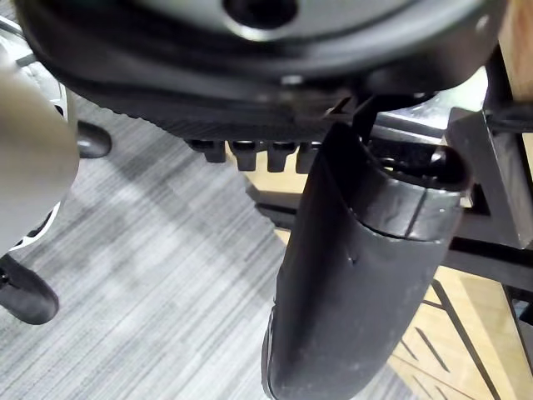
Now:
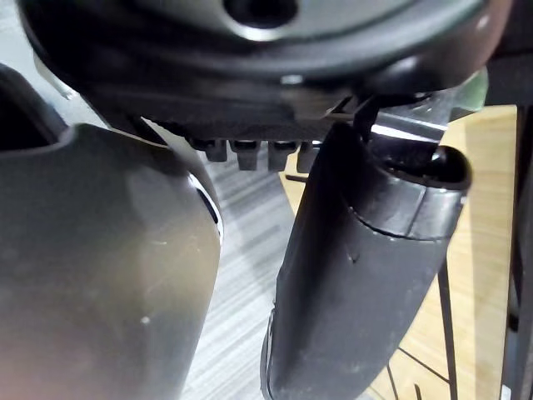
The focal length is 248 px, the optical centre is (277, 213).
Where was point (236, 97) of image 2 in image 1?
on the gripper
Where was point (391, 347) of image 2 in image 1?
on the gripper
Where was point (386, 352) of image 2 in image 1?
on the gripper
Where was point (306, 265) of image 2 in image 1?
on the gripper
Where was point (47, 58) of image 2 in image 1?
on the gripper
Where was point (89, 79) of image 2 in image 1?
on the gripper
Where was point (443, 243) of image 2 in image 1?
on the gripper
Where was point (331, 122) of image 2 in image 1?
on the gripper
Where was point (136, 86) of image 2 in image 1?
on the gripper
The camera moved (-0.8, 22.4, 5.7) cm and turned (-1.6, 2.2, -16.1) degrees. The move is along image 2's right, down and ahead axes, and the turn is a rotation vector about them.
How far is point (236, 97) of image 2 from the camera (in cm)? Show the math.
Match in image 1: it moves with the camera, so can't triangulate
Depth by eye ≈ 4.8 cm
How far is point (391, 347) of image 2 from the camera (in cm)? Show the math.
Match in image 1: it moves with the camera, so can't triangulate
Depth by eye ≈ 6.6 cm
